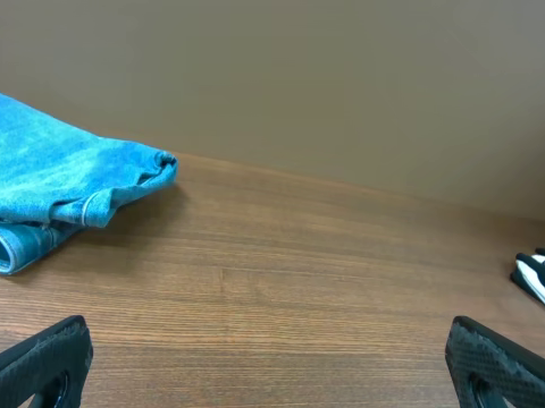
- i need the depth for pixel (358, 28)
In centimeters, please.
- About 53.8 cm.
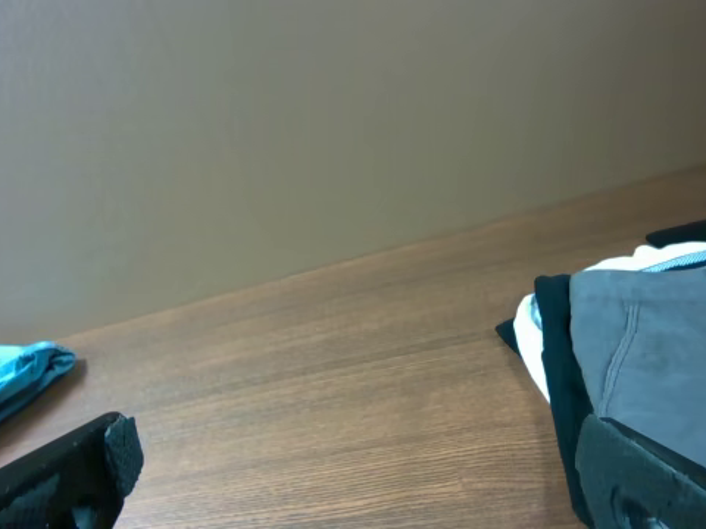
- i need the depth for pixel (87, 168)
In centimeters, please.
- About 59.7 cm.
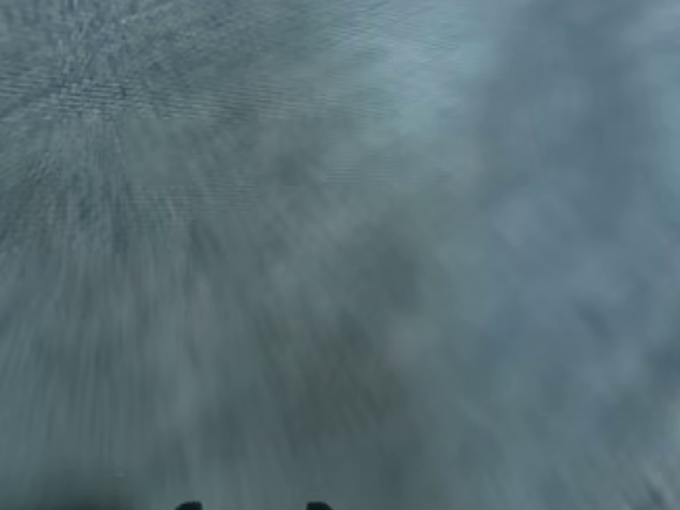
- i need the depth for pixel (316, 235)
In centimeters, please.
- About 14.1 cm.
